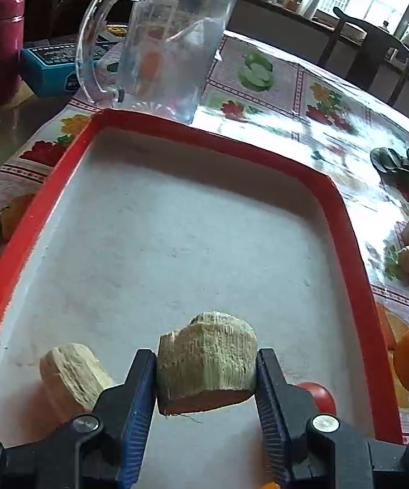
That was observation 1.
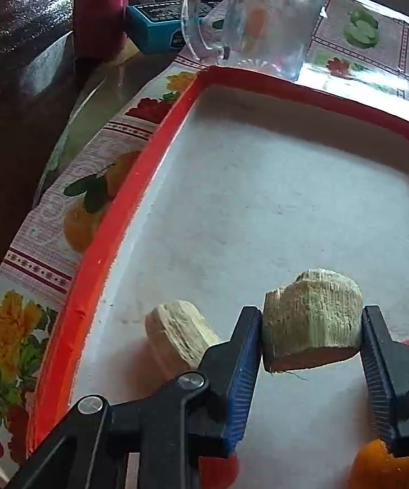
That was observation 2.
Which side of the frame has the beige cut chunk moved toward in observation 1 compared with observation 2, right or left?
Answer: left
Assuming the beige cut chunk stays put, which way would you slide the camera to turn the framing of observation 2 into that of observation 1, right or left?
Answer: right
